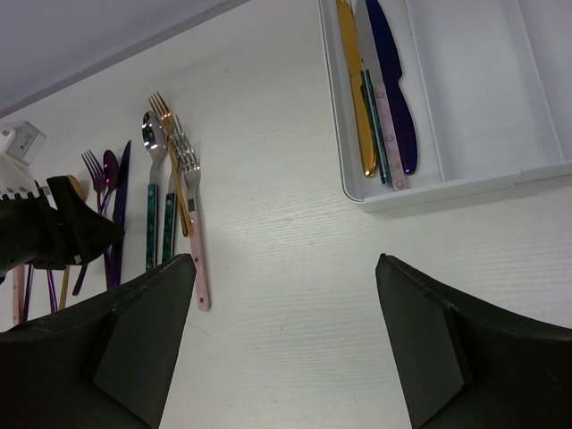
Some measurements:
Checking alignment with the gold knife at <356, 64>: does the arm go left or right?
Right
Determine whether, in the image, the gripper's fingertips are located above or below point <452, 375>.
Above
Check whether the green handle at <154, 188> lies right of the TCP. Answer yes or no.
No
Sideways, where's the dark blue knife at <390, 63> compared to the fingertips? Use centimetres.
Right: 10.4 cm
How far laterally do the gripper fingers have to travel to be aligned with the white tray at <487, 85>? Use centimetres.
Right: 17.9 cm
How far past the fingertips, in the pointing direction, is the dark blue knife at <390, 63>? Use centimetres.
Approximately 25.6 cm
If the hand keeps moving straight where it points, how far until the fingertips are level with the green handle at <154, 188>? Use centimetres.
Approximately 23.4 cm
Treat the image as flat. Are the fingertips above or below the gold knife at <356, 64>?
Below
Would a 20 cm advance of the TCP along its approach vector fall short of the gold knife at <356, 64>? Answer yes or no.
Yes
